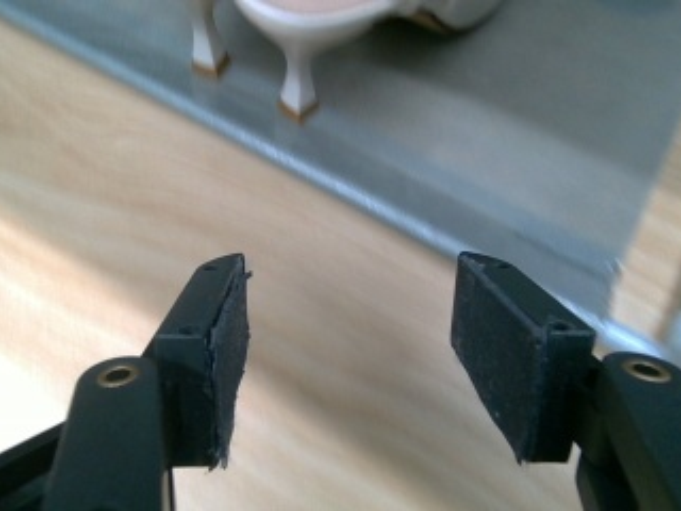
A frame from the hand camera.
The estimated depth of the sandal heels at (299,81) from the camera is 22 cm.
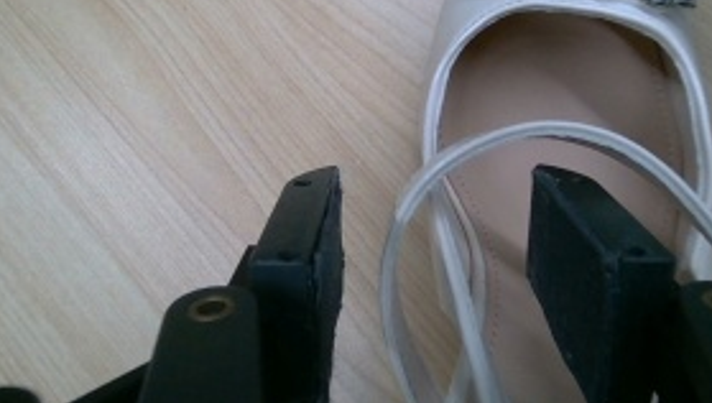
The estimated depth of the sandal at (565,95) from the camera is 17 cm.
